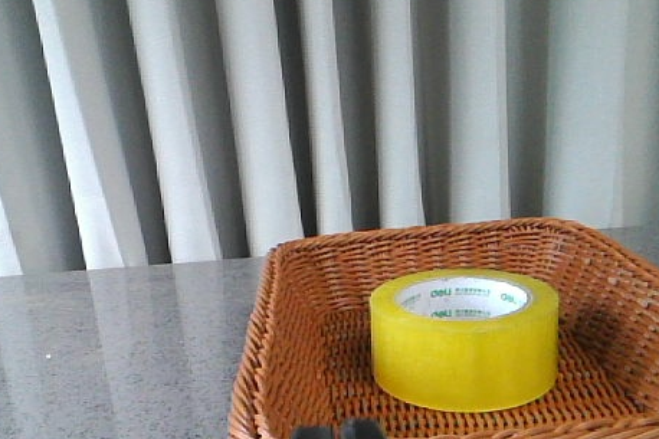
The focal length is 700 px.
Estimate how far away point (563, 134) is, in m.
0.759
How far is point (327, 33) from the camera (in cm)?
71.6
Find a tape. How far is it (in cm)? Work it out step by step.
Location: (465, 338)
Edges: (371, 340), (557, 340)
Span in the image = 557 - 371 = 186 px
Actual span ≈ 10.7 cm
Distance from the camera = focal length · actual span / span in the image = 700 · 10.7 / 186 = 40.3 cm
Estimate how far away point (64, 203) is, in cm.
79.4
